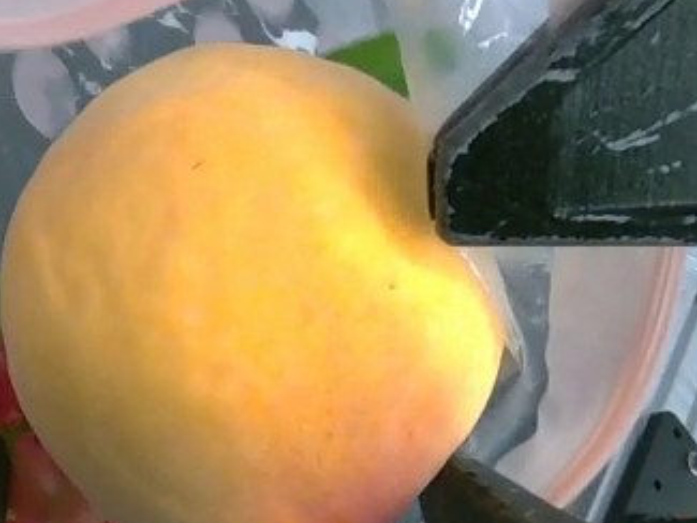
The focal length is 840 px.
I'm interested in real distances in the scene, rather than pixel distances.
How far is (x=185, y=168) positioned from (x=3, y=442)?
6.5 cm

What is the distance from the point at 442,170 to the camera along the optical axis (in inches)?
3.90

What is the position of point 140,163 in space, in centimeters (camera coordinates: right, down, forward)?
(-2.6, -1.2, 10.5)

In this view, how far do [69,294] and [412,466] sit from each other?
1.96 inches

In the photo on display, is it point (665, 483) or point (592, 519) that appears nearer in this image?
point (592, 519)

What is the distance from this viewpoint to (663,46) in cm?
9.2

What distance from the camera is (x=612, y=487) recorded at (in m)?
0.458

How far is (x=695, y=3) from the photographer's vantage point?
0.090 metres

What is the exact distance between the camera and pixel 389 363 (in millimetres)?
105

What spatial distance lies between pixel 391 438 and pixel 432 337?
1.4cm

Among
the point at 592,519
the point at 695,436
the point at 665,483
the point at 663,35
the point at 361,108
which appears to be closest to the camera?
the point at 663,35

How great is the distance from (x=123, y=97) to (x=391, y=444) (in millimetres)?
58

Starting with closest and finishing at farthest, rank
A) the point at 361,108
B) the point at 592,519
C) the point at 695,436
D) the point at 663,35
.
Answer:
1. the point at 663,35
2. the point at 361,108
3. the point at 592,519
4. the point at 695,436

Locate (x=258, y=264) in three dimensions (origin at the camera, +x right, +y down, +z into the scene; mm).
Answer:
(-11, 0, 102)

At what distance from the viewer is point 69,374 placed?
104 mm

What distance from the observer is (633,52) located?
92 mm

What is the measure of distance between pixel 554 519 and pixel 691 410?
0.462m

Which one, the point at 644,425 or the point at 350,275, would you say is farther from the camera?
the point at 644,425

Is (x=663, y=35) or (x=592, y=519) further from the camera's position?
(x=592, y=519)

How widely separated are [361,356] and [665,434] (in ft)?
1.410

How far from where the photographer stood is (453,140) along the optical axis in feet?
0.324

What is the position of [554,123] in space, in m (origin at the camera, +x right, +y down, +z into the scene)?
(0.021, -0.014, 0.094)

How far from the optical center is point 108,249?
4.05 inches
